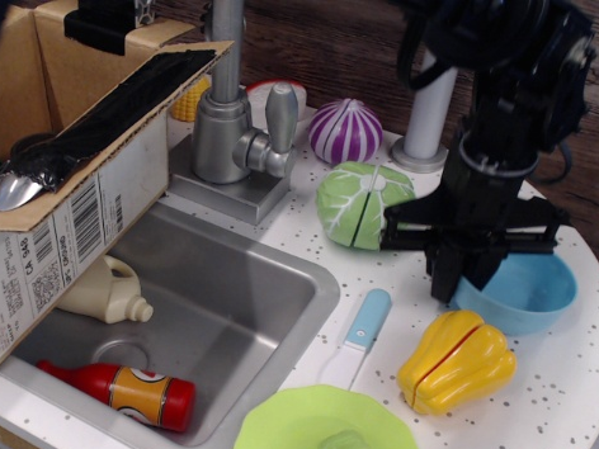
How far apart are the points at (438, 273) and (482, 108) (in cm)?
10.6
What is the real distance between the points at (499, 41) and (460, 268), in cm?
21.8
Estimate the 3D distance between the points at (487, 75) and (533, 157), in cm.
5.0
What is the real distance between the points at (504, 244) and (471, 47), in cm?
17.5
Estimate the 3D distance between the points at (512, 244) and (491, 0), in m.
0.209
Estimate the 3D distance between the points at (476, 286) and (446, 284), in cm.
1.9
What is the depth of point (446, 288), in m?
0.471
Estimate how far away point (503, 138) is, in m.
0.391
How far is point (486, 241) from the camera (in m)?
0.452
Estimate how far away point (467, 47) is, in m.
0.300
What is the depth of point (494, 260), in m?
0.451
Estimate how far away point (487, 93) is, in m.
0.384
